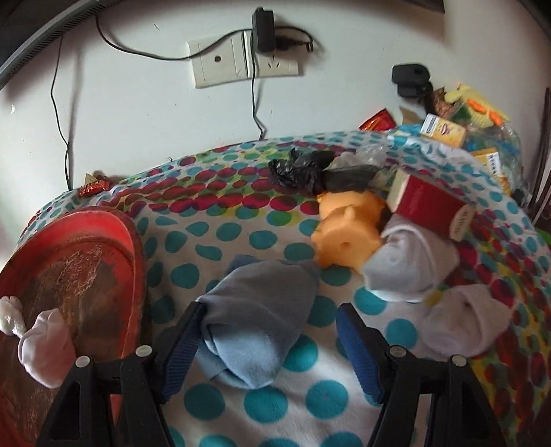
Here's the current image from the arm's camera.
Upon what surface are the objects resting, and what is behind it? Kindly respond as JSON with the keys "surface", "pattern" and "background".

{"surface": "table covered with a cloth", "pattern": "multicoloured dots, including teal and red, on a pale ground", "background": "pale wall with electrical outlets and dark cables"}

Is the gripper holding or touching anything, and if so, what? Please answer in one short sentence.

The gripper's fingers are open around a bundled blue-grey cloth item, which does not appear to be firmly grasped.

Out of the point at [390, 285] and the worn red tray at [88, 254], which is closer in?

point at [390, 285]

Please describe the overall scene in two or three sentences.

A robotic gripper with black fingers is positioned over a table bearing a bundled blue-grey fabric item, several pale and orange bundles, a dark bundle and a red box. A round reddish container holding small whitish bundles stands at the left. Behind the table is a pale wall with electrical outlets, a plugged-in black adapter and dark cables.

